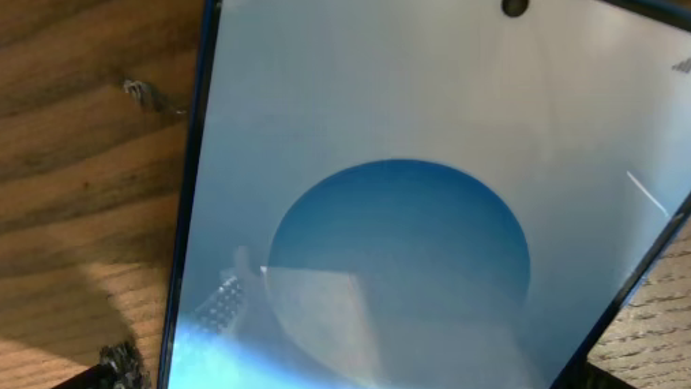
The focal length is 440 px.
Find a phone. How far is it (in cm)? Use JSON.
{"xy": [464, 142], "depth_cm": 6.7}
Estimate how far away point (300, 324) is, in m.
0.084
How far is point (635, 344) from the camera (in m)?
0.091
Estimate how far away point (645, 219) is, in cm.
7.1
